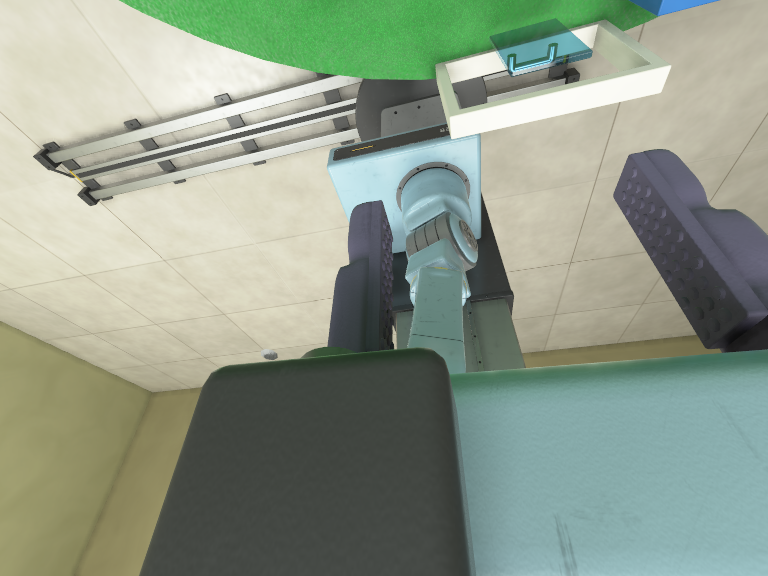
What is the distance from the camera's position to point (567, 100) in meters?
0.397

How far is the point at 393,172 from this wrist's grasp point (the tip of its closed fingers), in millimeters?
639

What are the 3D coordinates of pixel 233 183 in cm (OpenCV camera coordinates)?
(-72.0, -50.0, 159.2)

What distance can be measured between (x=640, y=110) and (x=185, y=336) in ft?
10.504

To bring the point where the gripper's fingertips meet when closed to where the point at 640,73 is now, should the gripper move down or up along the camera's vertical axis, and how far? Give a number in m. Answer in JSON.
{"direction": "up", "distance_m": 0.216}

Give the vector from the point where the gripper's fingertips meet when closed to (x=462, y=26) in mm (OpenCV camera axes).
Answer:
(112, -353, 365)

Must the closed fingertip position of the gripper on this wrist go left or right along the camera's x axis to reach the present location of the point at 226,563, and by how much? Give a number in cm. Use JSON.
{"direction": "left", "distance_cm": 1.6}

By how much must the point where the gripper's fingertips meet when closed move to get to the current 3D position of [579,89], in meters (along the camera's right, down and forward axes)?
(0.226, -0.206, 0.271)

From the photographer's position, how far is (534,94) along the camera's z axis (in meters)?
0.398

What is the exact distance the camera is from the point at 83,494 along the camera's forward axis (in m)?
2.898

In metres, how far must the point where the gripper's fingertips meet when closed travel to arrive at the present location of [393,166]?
0.632

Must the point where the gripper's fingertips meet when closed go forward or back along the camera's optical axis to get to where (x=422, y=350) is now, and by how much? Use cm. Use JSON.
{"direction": "back", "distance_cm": 7.8}

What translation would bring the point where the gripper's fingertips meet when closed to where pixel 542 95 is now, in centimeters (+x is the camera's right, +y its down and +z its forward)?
(18.5, -20.2, 27.7)

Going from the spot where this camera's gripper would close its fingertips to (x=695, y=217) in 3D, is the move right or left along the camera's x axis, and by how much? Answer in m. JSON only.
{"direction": "right", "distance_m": 0.072}

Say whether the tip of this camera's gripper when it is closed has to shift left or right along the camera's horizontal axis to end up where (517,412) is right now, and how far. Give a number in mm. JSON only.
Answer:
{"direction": "right", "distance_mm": 18}

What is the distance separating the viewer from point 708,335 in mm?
75

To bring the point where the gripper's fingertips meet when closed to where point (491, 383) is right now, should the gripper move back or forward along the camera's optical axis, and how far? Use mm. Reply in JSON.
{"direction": "back", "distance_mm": 61}

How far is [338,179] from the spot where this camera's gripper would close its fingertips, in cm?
65.5

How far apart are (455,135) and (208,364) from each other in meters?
3.361

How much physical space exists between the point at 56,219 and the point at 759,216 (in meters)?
3.729
